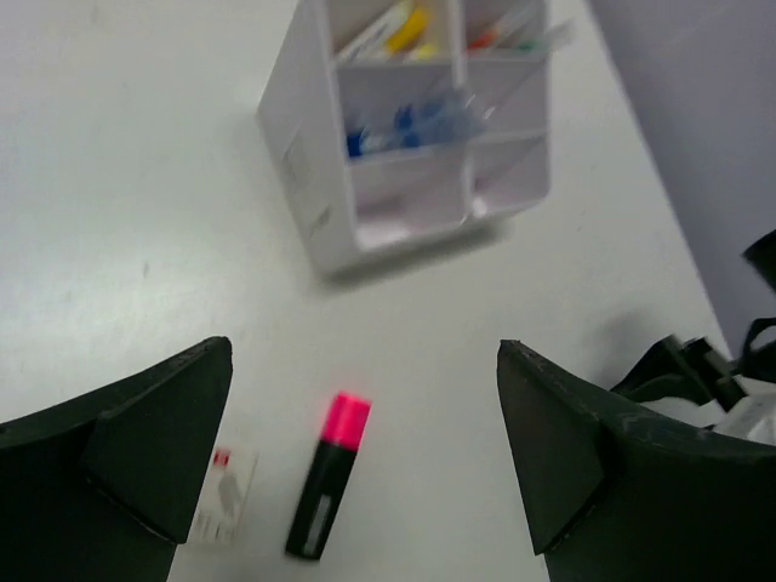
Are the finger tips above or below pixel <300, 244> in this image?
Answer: Below.
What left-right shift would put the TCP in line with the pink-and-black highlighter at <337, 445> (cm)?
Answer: Left: 2.2 centimetres.
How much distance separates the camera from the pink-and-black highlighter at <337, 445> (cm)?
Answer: 31.2 centimetres.
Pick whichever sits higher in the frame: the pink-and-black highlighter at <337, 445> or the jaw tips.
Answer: The jaw tips.
